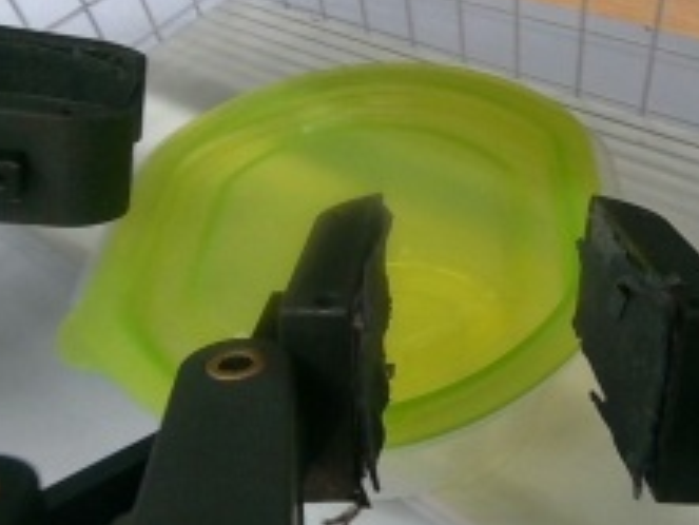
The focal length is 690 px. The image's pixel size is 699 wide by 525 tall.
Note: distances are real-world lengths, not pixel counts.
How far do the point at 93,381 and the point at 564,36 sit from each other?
0.228m

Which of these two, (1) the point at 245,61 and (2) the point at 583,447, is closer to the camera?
(2) the point at 583,447

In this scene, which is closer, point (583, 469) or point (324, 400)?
point (324, 400)

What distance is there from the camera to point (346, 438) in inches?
2.73

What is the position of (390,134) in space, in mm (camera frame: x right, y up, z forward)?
(11, 32, 171)

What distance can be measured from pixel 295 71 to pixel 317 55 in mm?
13

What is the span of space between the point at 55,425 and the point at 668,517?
0.172 metres

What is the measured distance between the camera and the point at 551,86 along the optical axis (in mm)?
256

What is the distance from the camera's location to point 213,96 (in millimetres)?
287

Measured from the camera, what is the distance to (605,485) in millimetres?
158

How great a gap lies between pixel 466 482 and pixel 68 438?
11.9 centimetres

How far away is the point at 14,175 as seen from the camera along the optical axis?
5.07 inches

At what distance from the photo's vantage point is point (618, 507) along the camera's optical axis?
6.10 inches

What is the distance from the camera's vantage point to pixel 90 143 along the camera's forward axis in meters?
0.132

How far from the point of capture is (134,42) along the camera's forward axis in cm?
32.3

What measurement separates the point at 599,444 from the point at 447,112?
8.9 centimetres

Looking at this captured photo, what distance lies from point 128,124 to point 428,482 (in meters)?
0.106

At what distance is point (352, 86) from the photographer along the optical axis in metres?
0.172

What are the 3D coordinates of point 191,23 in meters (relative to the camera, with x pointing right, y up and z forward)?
(-0.075, 0.115, 0.331)

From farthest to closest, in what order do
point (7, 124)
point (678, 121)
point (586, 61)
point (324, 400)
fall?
point (586, 61)
point (678, 121)
point (7, 124)
point (324, 400)

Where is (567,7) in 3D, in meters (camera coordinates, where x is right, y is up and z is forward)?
(0.102, 0.119, 0.307)

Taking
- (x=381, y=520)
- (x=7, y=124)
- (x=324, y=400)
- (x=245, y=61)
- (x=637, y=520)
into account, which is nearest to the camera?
(x=324, y=400)
